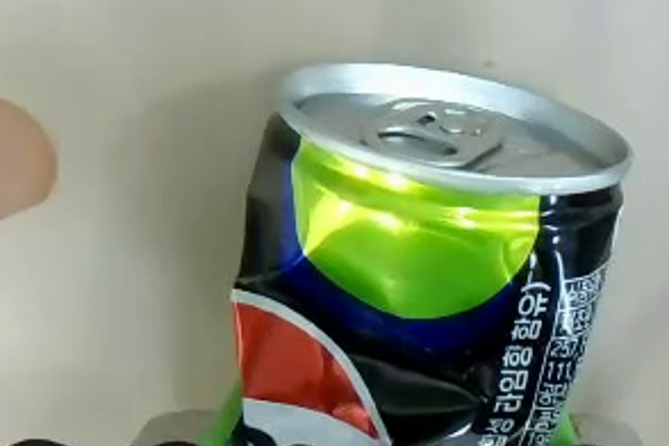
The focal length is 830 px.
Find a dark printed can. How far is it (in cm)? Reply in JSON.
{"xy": [433, 215], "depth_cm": 10.0}
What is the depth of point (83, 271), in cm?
16.3
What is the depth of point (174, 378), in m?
0.173
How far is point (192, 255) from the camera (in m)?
0.165
